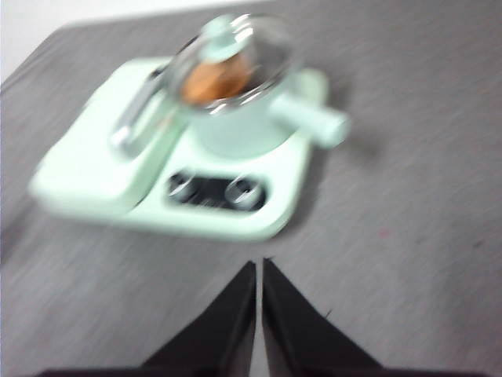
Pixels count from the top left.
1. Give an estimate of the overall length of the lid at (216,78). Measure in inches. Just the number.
6.0
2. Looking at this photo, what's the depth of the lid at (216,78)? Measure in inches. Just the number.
16.3
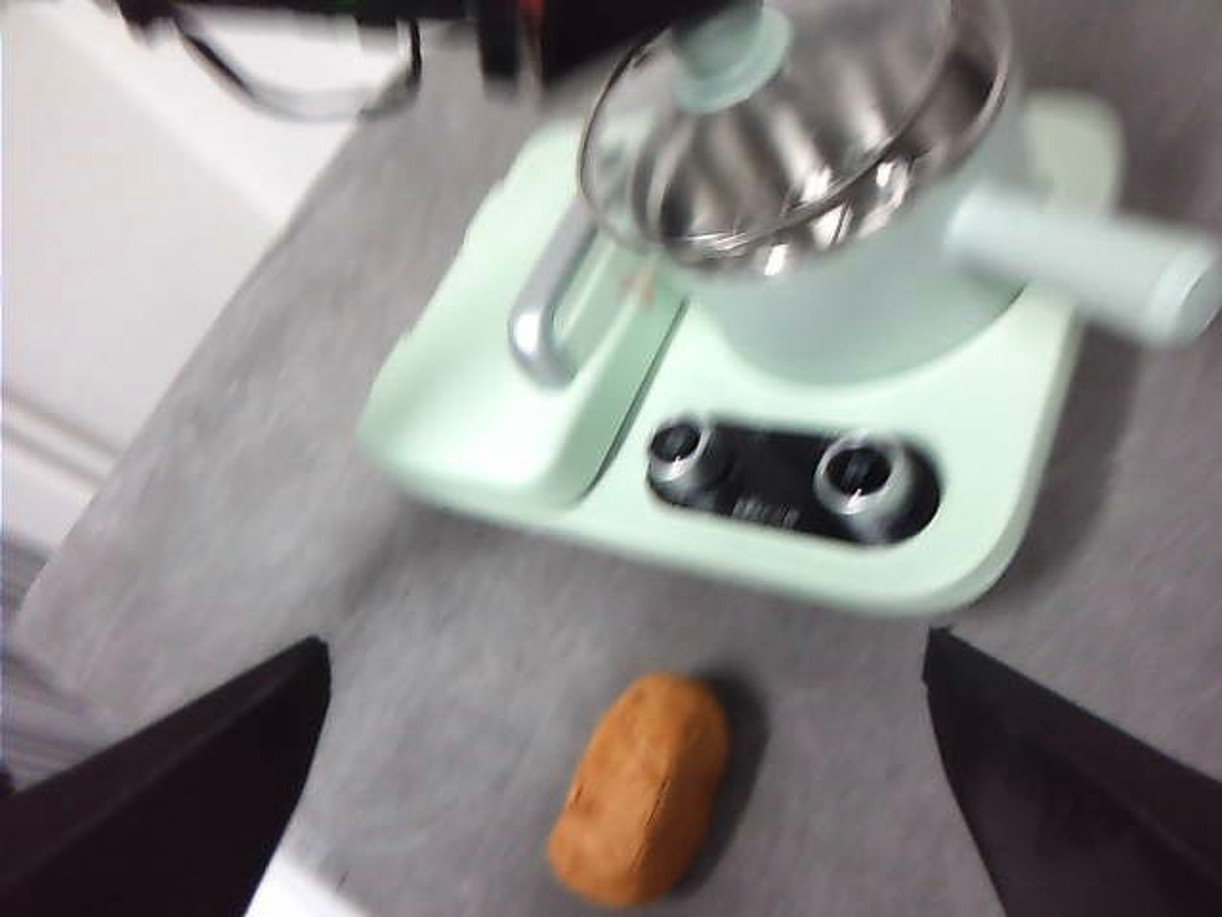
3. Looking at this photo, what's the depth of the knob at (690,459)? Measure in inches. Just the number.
14.3
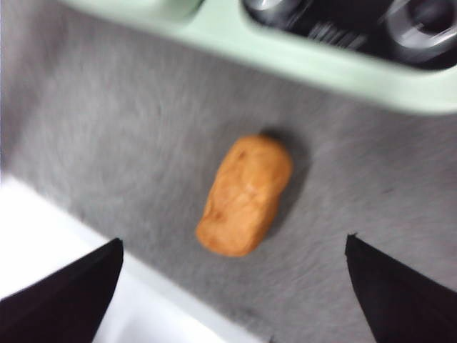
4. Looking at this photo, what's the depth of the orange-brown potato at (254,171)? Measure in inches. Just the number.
8.3
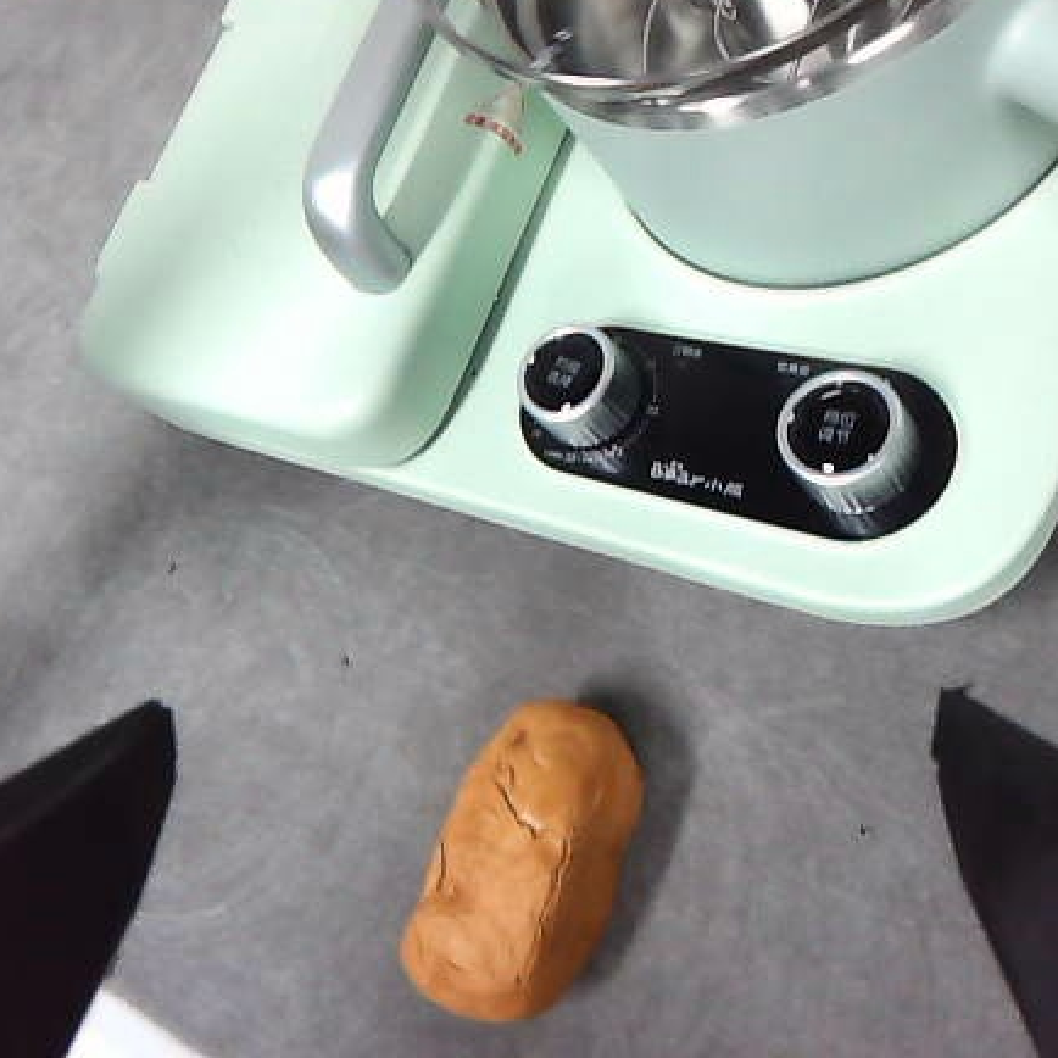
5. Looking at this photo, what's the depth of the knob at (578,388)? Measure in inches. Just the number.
12.7
